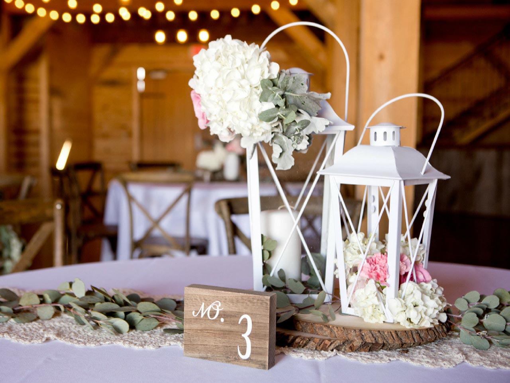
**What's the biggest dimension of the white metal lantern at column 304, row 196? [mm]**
I'd guess 529 mm.

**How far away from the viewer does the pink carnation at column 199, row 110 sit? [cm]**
I'd estimate 150.0 cm.

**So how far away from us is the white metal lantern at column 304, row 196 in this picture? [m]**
The depth is 1.663 m.

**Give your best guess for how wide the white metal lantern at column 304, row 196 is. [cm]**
That'd be about 15.5 cm.

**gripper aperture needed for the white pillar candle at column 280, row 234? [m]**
Close to 0.078 m.

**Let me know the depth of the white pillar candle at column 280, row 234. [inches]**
I'd say 62.7 in.

